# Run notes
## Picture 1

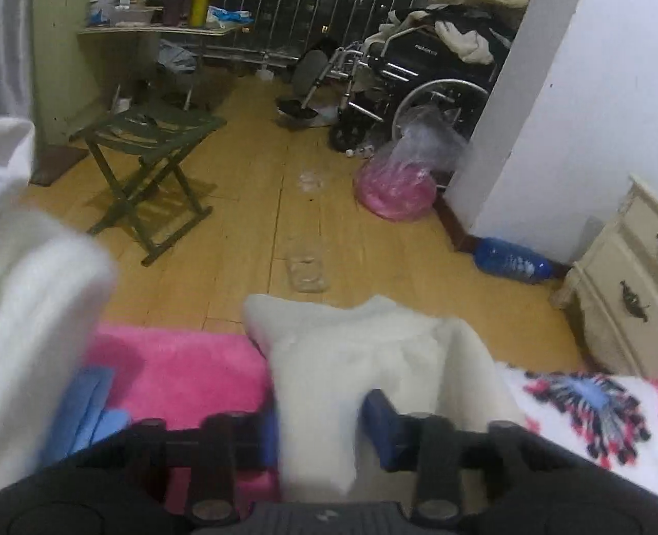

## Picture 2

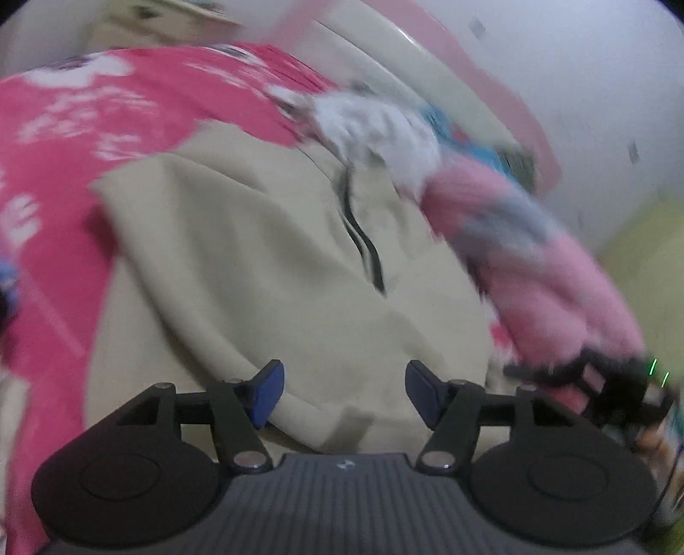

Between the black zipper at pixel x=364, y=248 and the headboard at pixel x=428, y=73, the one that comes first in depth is the black zipper.
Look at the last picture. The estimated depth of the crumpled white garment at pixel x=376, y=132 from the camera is 52 cm.
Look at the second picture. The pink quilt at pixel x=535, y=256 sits 52 cm from the camera.
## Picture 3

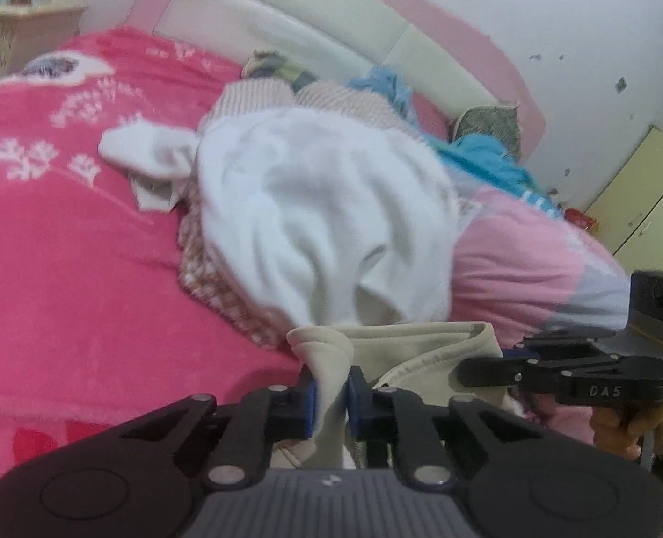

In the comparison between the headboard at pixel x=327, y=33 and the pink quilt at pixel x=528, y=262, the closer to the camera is the pink quilt.
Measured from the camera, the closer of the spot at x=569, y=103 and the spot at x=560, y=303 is the spot at x=560, y=303.
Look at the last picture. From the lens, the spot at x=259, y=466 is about 6 cm away.
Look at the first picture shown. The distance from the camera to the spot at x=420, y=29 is 123 cm.
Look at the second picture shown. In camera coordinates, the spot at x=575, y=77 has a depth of 104 cm.
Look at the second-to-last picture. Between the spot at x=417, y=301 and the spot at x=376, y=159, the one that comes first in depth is the spot at x=417, y=301.
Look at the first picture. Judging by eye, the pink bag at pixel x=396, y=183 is 126 cm from the camera.
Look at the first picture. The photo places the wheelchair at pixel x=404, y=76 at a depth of 136 cm.
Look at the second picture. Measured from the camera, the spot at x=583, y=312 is 48 cm away.
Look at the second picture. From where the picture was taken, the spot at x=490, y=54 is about 106 cm away.
